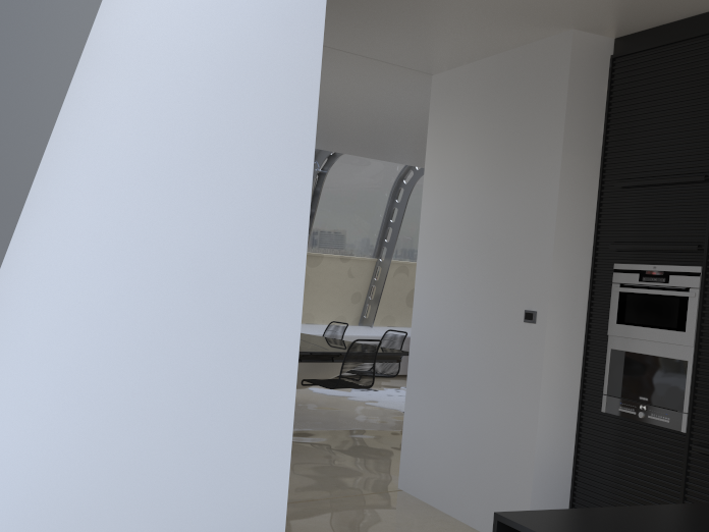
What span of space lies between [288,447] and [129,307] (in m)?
0.65

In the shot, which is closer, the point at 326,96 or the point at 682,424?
the point at 682,424

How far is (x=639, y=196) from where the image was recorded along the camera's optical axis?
4.88 m

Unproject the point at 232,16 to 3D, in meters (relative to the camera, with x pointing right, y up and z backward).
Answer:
(-0.35, 0.72, -2.62)

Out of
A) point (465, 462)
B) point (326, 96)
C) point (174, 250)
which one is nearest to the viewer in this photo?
point (174, 250)

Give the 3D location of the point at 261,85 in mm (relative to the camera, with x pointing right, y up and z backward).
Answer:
(-274, 529, -2663)

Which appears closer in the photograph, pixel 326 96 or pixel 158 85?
pixel 158 85

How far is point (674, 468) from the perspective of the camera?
4503mm

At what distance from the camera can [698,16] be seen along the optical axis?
4634 mm

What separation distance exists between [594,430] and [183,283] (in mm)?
3157

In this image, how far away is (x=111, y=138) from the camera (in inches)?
97.7

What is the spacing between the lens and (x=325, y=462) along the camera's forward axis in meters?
7.01

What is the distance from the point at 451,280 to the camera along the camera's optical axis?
5939 mm

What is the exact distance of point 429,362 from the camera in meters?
6.11

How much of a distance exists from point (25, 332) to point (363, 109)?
576cm

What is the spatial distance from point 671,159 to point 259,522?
306cm

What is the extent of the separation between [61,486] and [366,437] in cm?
594

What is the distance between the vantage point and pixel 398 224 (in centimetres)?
1298

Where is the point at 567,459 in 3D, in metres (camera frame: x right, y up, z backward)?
(1.20, -1.09, -5.12)

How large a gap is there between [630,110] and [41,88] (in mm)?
4579

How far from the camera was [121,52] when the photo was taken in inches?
98.0

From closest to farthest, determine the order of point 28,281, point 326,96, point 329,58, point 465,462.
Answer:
point 28,281, point 465,462, point 329,58, point 326,96

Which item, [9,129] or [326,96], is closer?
[9,129]
